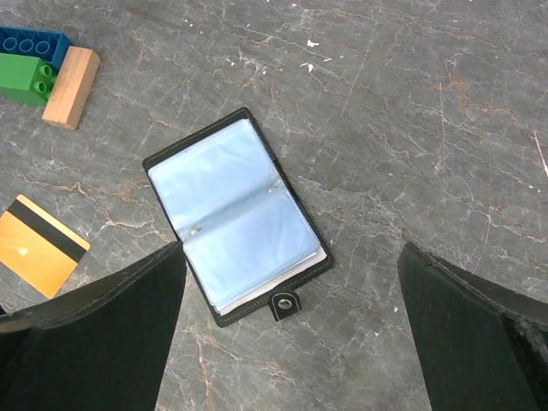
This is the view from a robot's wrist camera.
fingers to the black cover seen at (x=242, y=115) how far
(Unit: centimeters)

Looks like 20.6cm.

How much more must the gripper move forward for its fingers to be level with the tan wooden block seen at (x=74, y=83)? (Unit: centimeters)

The tan wooden block seen at (x=74, y=83) is 21.3cm ahead.

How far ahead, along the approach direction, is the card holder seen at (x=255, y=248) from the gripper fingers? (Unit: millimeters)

78mm.

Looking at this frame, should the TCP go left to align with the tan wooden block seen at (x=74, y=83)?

Yes.

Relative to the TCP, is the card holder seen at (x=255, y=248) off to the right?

No.

